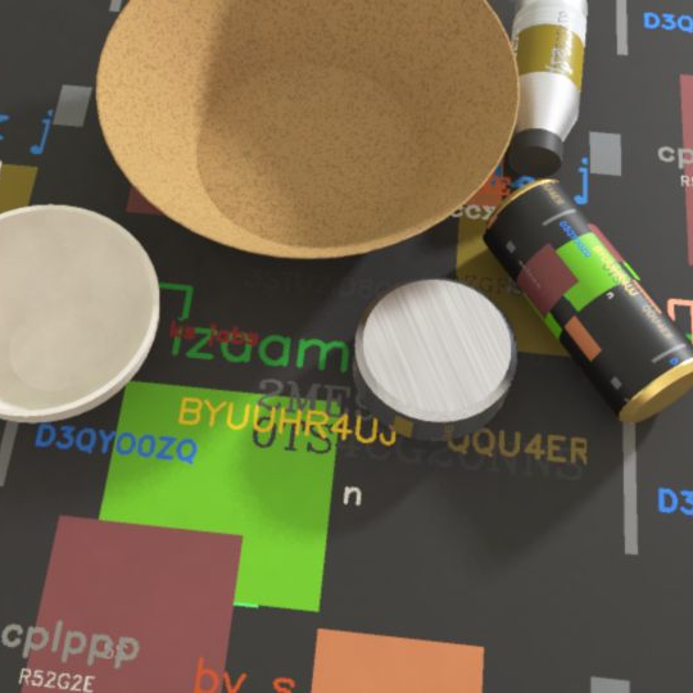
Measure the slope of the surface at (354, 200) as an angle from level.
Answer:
0°
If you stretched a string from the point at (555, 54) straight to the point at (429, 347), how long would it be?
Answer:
205 millimeters
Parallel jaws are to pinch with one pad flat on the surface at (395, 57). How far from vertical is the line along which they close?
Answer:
52°
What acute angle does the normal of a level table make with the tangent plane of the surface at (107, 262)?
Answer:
36°
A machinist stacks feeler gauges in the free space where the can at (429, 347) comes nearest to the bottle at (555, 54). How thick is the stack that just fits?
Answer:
94 millimeters
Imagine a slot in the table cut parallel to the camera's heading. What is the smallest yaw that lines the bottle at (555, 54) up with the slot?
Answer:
5°
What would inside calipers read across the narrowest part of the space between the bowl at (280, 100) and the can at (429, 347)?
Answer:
23 millimeters
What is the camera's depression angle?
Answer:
63°
